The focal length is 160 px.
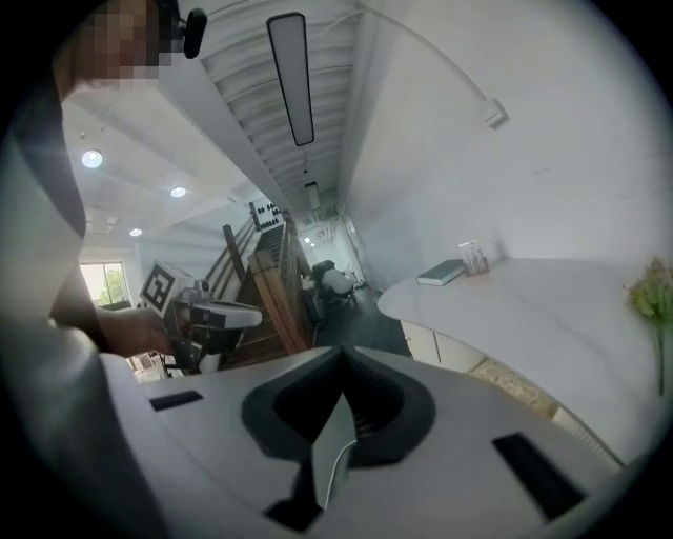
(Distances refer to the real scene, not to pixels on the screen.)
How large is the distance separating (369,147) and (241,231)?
3847 millimetres

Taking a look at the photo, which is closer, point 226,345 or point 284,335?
point 226,345

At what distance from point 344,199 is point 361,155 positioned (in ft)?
5.534

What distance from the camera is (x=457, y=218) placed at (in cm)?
76.2

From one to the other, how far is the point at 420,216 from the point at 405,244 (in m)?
0.448

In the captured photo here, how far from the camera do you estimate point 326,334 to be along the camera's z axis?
8.205 ft

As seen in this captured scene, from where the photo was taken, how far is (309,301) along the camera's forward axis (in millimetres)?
2478

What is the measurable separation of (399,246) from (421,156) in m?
1.011

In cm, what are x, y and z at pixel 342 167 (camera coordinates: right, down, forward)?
(4.4, -170.6, 245.8)

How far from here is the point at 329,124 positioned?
1.560m

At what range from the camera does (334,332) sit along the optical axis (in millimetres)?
2482

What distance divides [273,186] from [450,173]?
2.364 metres

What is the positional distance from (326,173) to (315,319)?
8.594 feet

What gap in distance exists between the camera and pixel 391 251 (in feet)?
6.380

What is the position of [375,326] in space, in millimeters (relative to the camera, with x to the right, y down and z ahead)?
(510, 835, 2126)

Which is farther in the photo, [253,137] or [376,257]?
[376,257]

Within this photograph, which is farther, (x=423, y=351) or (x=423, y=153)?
(x=423, y=153)

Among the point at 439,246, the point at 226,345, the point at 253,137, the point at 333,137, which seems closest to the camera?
the point at 226,345

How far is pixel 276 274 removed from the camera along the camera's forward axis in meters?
1.169

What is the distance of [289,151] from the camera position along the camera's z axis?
70.75 inches

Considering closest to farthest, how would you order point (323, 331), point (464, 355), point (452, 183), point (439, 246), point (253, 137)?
point (464, 355) < point (452, 183) < point (439, 246) < point (253, 137) < point (323, 331)

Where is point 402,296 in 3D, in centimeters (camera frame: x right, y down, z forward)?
(29.4, 13.6, 71.3)

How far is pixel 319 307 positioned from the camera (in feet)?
8.574
